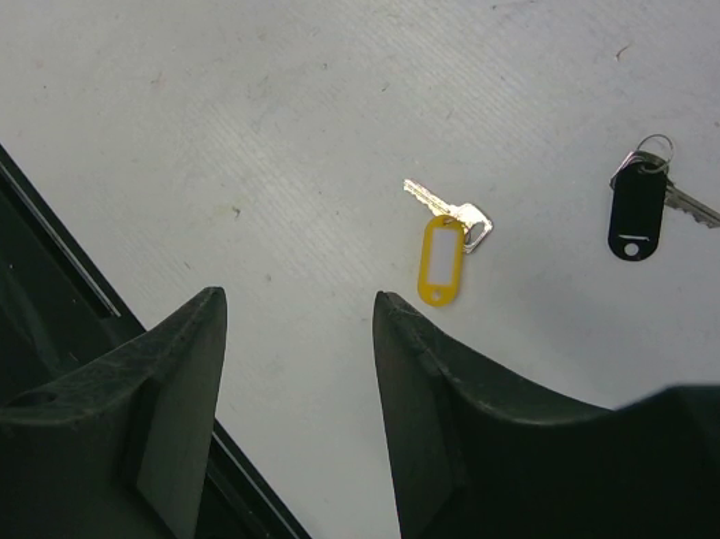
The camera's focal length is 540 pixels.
Suppose the black-tagged key at (x=638, y=189) and the long yellow tag at (x=444, y=231) switched positions. On which side of the black-tagged key at (x=638, y=189) would the long yellow tag at (x=444, y=231) then be, left or right? right
Imagine showing someone this image flipped left-to-right; which object would they see farther left, the black-tagged key at (x=638, y=189) or the long yellow tag at (x=444, y=231)? the black-tagged key
